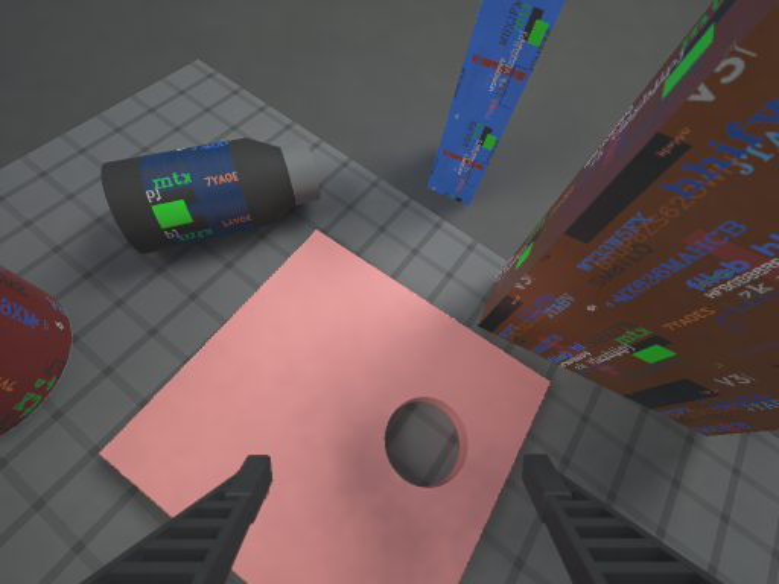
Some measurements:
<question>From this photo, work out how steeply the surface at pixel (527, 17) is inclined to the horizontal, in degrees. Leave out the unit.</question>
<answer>90</answer>
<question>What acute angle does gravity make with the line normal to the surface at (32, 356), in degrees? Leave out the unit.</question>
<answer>90</answer>
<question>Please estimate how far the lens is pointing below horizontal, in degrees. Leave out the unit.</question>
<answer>64</answer>
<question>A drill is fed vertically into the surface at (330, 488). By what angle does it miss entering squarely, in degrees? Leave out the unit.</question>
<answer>0</answer>
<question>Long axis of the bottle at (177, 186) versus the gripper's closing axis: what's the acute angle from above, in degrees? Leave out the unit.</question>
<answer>21</answer>
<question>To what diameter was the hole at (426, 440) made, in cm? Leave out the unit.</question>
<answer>3.5</answer>
